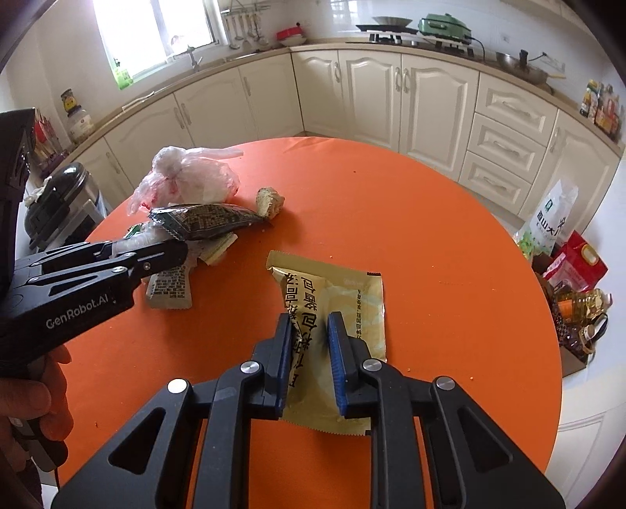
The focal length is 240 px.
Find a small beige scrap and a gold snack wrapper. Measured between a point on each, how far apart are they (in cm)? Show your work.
Small beige scrap: at (270, 202), depth ≈ 19.9 cm
Gold snack wrapper: at (316, 289), depth ≈ 13.2 cm
Gap in the image plane ≈ 7.4 cm
Depth gap = 19.9 - 13.2 = 6.7 cm
Distance = √(gap in the image plane² + depth gap²) = √(7.4² + 6.7²) = 10.0 cm
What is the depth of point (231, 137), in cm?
135.4
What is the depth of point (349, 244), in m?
0.179
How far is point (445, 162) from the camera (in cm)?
111.8
